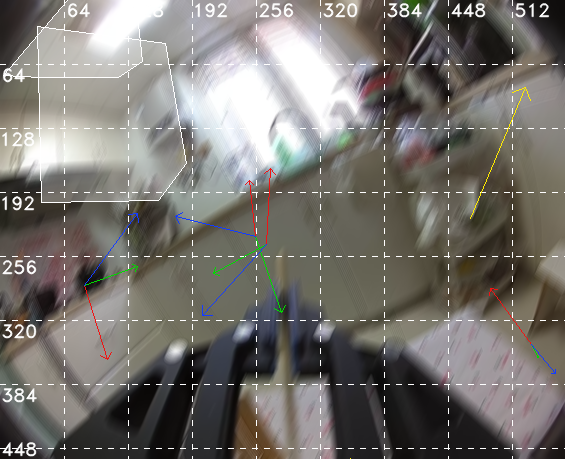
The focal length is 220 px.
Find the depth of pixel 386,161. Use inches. roughly 25 in
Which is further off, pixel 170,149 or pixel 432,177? pixel 170,149
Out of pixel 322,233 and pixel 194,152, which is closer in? pixel 322,233
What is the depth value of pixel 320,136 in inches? roughly 54 in
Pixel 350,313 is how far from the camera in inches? roughly 36 in
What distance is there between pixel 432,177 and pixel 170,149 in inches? roughly 66 in
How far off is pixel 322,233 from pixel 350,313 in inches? roughly 16 in
